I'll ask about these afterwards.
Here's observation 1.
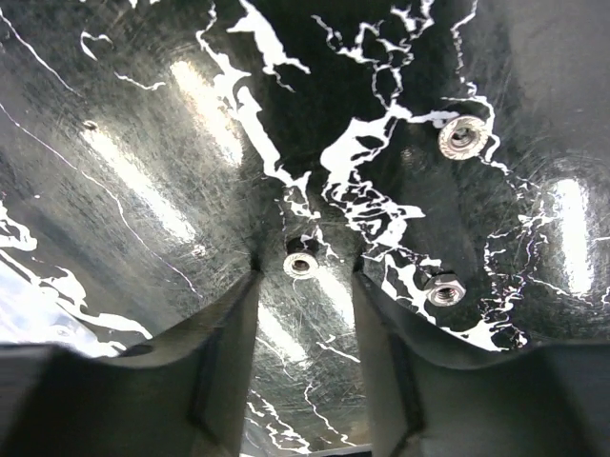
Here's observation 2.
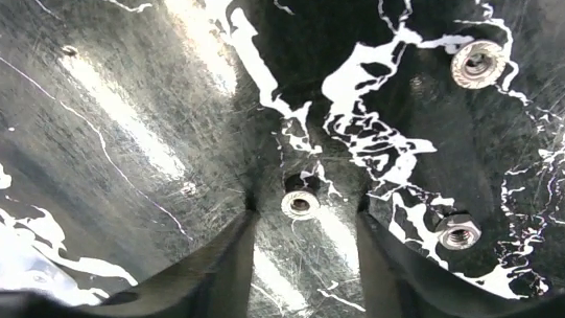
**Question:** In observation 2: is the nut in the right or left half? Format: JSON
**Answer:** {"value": "right"}

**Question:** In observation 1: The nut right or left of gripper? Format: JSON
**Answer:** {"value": "right"}

